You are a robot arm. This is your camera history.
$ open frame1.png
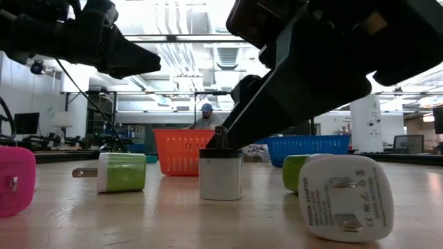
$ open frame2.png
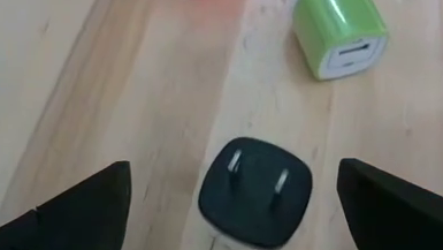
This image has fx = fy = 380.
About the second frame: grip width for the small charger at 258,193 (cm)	3.0
